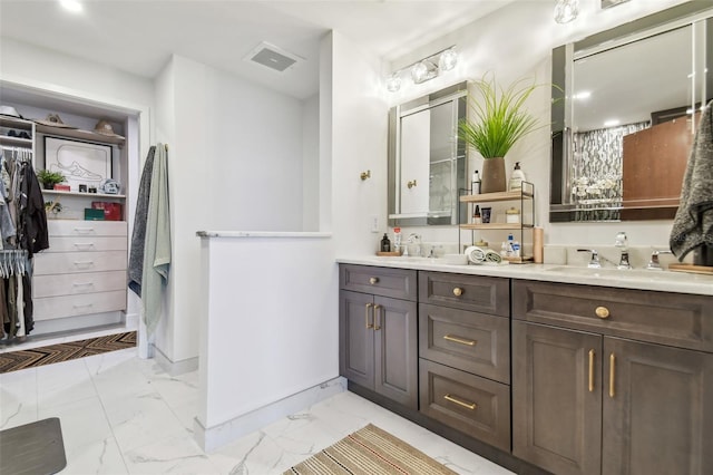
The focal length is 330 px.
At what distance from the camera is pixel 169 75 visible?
8.27 feet

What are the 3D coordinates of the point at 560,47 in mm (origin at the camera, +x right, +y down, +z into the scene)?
(1098, -1021, 1765)

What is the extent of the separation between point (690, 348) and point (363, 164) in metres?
1.91

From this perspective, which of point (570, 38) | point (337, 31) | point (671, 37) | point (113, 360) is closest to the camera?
point (671, 37)

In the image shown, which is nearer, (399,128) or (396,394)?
(396,394)

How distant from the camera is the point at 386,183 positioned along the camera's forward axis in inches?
101

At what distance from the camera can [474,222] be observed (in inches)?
79.5

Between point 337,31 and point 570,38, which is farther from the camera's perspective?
point 337,31

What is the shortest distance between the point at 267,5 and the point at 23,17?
5.13 feet

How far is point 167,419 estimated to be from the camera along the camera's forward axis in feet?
6.06

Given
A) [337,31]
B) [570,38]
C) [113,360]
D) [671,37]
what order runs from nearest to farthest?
1. [671,37]
2. [570,38]
3. [337,31]
4. [113,360]

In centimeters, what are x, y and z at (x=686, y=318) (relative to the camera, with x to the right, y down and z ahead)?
(101, 25, 100)

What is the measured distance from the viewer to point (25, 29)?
2.19m

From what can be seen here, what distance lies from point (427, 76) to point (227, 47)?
1459mm

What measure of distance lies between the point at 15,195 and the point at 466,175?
3977 mm

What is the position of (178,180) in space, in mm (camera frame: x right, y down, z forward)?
(-1327, -429, 2453)

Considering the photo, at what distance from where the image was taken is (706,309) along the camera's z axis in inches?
38.2

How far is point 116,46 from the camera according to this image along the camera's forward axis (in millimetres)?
2365

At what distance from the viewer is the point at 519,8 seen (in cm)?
191

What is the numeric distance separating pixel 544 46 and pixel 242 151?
91.0 inches

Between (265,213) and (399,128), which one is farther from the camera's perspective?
(265,213)

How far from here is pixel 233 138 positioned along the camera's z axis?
2803 millimetres

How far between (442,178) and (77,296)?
3929 millimetres
